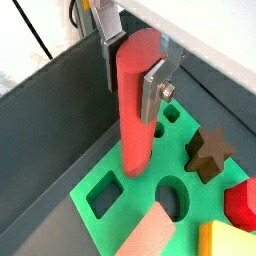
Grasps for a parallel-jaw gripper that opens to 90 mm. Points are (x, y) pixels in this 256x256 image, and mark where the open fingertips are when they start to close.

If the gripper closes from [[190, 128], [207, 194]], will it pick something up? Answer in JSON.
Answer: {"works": true}

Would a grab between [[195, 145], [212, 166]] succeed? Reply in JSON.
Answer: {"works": false, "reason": "too_narrow"}

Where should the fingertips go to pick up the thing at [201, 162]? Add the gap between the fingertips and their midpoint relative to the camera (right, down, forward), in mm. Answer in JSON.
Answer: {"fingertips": [[186, 133], [223, 180]], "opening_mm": 73, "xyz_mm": [123, 32, 242]}

